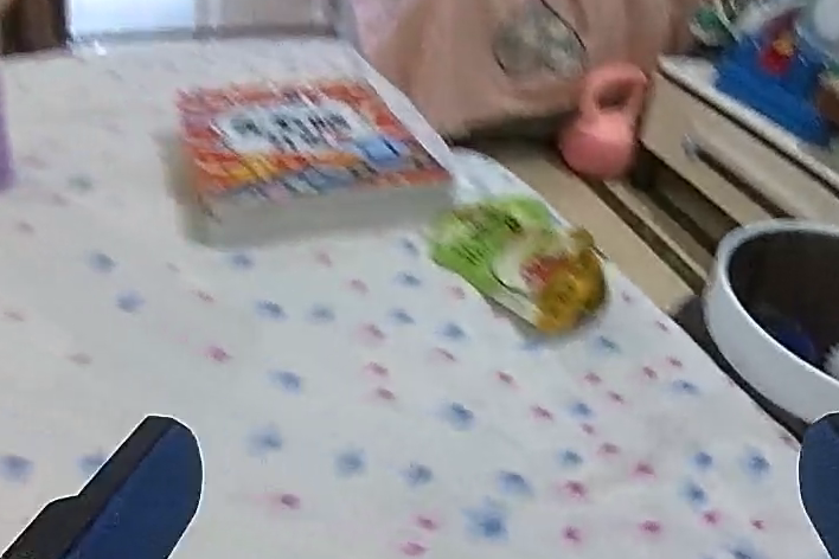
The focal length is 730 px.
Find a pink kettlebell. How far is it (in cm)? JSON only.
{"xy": [597, 146], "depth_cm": 164.9}
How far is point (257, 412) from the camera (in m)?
0.301
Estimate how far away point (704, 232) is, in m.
1.529
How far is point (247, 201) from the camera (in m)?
0.402
